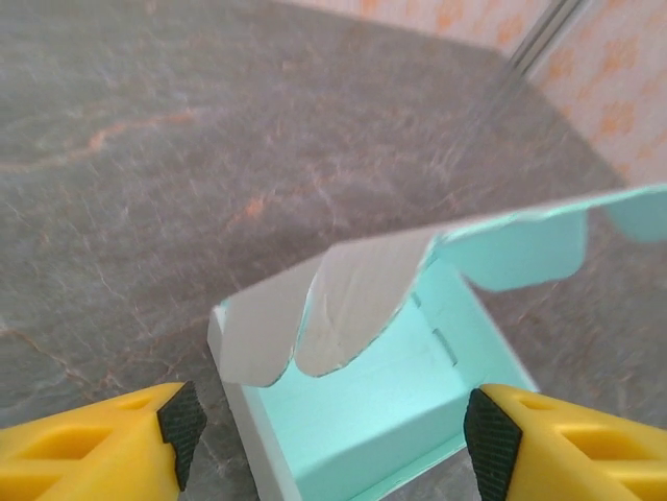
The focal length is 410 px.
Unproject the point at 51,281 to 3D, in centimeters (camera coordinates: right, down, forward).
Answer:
(-14.2, 1.5, 20.9)

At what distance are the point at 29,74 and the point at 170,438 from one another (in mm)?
318

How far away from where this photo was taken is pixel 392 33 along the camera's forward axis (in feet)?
1.920

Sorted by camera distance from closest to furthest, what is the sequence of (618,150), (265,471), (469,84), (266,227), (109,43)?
(265,471)
(266,227)
(109,43)
(469,84)
(618,150)

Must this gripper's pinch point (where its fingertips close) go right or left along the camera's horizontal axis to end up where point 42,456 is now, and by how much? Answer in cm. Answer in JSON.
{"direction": "left", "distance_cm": 4.8}

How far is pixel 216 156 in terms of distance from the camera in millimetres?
307

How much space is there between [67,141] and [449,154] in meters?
0.347

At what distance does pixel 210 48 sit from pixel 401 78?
0.772ft

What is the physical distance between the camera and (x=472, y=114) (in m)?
0.521

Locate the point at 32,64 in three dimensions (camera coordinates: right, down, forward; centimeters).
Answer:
(-21.4, -13.5, 29.3)

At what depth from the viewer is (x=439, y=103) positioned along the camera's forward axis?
50.4 cm

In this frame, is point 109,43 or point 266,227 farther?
point 109,43

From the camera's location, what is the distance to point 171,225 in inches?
10.05

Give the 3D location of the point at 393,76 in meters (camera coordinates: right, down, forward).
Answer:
(0.080, -0.214, 0.501)

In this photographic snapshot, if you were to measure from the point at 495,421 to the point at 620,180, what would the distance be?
643 millimetres

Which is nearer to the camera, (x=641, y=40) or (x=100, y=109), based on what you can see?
(x=100, y=109)

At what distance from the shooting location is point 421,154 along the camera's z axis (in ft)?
1.366

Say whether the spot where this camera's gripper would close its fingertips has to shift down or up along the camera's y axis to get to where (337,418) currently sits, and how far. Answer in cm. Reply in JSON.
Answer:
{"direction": "down", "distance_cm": 5.5}

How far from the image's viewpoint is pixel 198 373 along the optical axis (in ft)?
0.687

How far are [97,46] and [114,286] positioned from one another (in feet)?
0.751

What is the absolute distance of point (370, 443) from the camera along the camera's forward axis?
219 millimetres

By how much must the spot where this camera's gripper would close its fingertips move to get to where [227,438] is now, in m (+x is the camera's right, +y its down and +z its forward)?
(-0.050, 0.055, 0.102)

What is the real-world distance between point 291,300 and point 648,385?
0.355 meters

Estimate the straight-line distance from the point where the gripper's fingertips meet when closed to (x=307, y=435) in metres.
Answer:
0.131

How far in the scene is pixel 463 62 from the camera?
24.62 inches

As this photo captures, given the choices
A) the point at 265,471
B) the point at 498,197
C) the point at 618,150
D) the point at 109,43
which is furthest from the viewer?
the point at 618,150

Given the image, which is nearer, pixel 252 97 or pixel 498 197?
pixel 252 97
